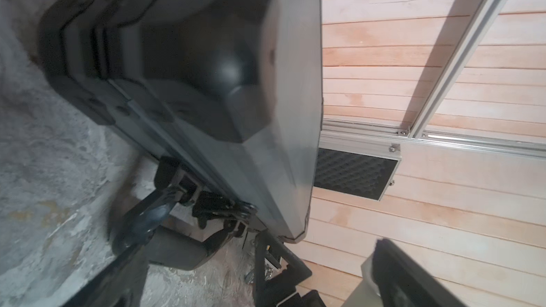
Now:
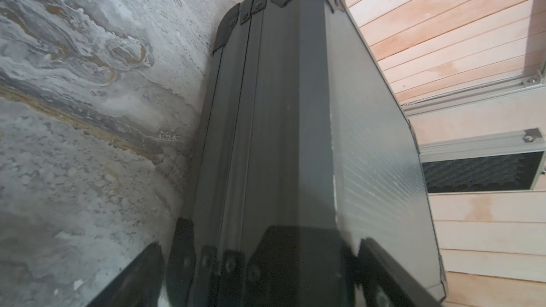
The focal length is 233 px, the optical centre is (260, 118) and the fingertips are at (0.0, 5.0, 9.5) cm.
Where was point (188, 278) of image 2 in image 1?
[78, 10]
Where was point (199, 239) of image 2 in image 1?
out of view
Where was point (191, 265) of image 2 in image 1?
[87, 2]
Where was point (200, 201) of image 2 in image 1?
out of view
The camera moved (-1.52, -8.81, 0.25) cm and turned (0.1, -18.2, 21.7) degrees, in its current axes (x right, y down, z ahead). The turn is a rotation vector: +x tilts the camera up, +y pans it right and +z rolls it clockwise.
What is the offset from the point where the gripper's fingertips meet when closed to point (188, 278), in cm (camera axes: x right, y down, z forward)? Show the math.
Same point in image 1: (78, 10)
Lens distortion: small, but non-square pixels can throw off triangulation
Estimated depth ~ 11.3 cm
Right of the camera ~ -3.5 cm
Down from the camera ~ 7.2 cm
From the fingertips = (right, down, depth) - fingertips = (-3.5, 7.2, 11.3) - (0.0, 5.0, 9.5) = (-3.5, 2.2, 1.8) cm
Between the fingers? no
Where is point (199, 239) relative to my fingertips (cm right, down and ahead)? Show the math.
Same point in image 1: out of view, so can't triangulate
Estimated depth ~ 11.8 cm
Right of the camera ~ -3.1 cm
Down from the camera ~ 5.7 cm
From the fingertips = (right, down, depth) - fingertips = (-3.1, 5.7, 11.8) - (0.0, 5.0, 9.5) = (-3.1, 0.7, 2.3) cm
Between the fingers? no
